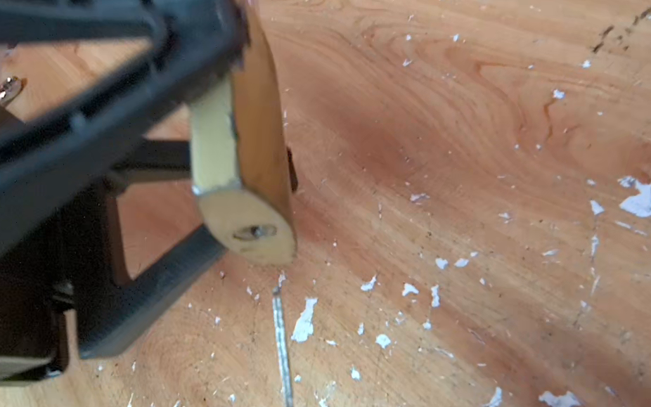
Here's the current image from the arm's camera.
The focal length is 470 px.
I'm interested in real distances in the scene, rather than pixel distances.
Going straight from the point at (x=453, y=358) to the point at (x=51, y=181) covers 6.1 inches.
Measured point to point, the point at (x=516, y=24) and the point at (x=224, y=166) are 8.5 inches apart.
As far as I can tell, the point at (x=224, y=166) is 3.1 inches from the camera.
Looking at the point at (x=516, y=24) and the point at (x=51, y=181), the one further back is the point at (x=516, y=24).
